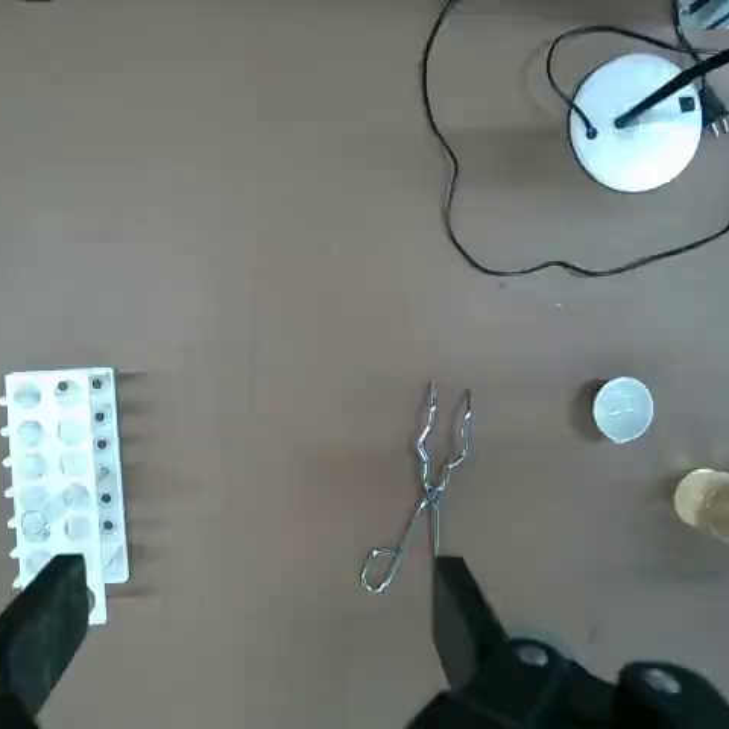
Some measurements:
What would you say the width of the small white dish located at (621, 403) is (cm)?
Looks like 6.5 centimeters.
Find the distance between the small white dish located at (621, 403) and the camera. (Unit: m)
Depth: 0.612 meters.
